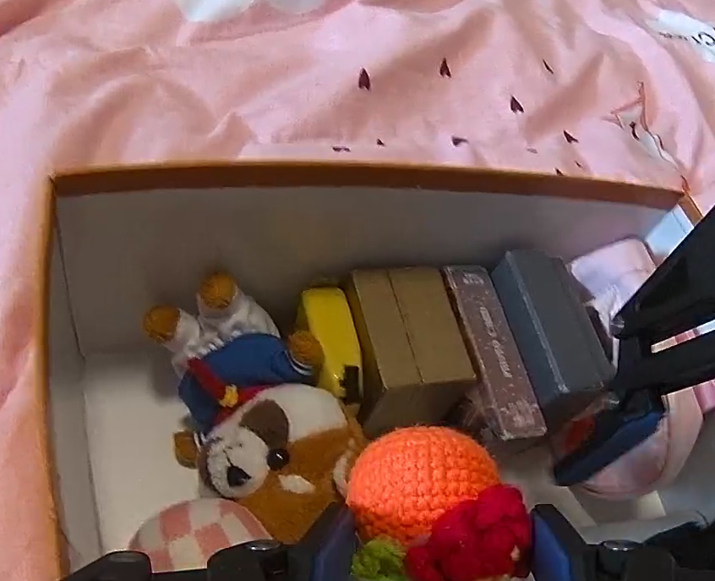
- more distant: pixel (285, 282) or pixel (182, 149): pixel (182, 149)
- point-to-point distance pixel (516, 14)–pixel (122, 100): 341 mm
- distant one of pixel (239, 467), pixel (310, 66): pixel (310, 66)
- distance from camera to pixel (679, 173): 463 mm
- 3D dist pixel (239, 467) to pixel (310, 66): 303 mm
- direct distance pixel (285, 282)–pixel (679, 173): 359 mm
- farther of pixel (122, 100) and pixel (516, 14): pixel (516, 14)
